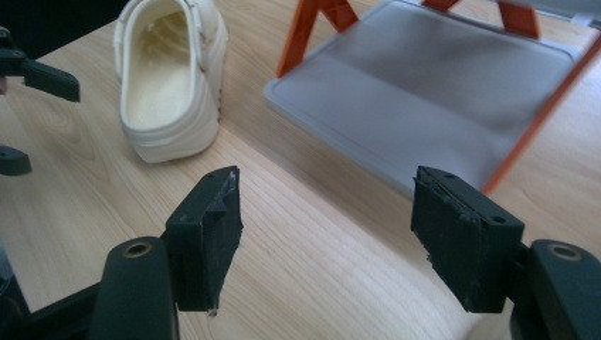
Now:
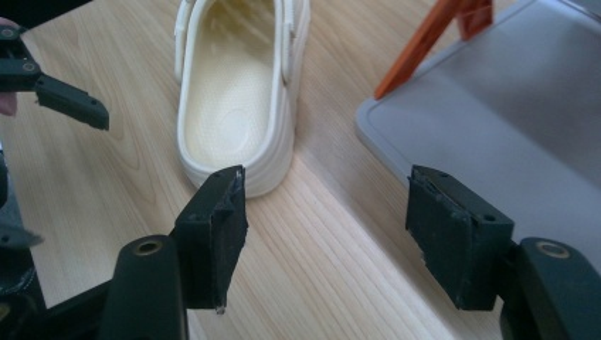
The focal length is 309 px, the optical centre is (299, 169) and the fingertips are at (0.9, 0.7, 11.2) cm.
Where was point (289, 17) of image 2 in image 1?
[198, 22]
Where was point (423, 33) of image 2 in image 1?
[296, 24]
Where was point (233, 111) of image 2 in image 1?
[167, 99]
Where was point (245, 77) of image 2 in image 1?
[176, 76]
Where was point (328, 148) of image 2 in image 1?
[247, 118]
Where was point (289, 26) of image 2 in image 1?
[198, 28]
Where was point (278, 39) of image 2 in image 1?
[192, 39]
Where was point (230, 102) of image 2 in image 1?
[164, 94]
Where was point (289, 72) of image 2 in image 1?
[205, 62]
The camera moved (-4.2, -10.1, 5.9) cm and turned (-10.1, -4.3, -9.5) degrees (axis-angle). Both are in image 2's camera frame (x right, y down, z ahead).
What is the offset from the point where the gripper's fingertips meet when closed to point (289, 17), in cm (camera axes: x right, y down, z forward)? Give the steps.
Same point in image 1: (198, 22)
Lens distortion: small
With the camera's turn undone = (198, 22) rotated by (10.1, 4.3, 9.5) degrees = (246, -63)
Disparity in y = -63 − 17 = -80 px
Pixels from centre = -63 − 169 = -232 px
Depth = (focal length × move down − pixels from centre × move ahead) ÷ disparity = (309 × (-10.1) − (-232) × 5.9) ÷ (-80) = (-3120.9 − (-1368.8)) ÷ (-80) = -1752.1 ÷ (-80) = 21.9 cm
Right of the camera = (x − centre x) × depth ÷ focal length = (289 − 299) × 21.9 ÷ 309 = -0.7 cm
Down from the camera = (y − centre y) × depth ÷ focal length = (17 − 169) × 21.9 ÷ 309 = -10.8 cm
Offset = (right, down, depth) − fingertips = (-0.7, -10.8, 21.9) − (0.9, 0.7, 11.2) = (-1.6, -11.5, 10.7) cm
Between the fingers? no
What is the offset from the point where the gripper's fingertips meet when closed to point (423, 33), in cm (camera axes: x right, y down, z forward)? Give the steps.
Same point in image 1: (296, 24)
Lens distortion: small
With the camera's turn undone = (296, 24) rotated by (10.1, 4.3, 9.5) degrees = (352, -46)
Disparity in y = -46 − 33 = -79 px
Pixels from centre = -46 − 169 = -215 px
Depth = (focal length × move down − pixels from centre × move ahead) ÷ disparity = (309 × (-10.1) − (-215) × 5.9) ÷ (-79) = (-3120.9 − (-1268.5)) ÷ (-79) = -1852.4 ÷ (-79) = 23.4 cm
Right of the camera = (x − centre x) × depth ÷ focal length = (423 − 299) × 23.4 ÷ 309 = 9.4 cm
Down from the camera = (y − centre y) × depth ÷ focal length = (33 − 169) × 23.4 ÷ 309 = -10.3 cm
Offset = (right, down, depth) − fingertips = (9.4, -10.3, 23.4) − (0.9, 0.7, 11.2) = (8.5, -11.0, 12.2) cm
Between the fingers? no
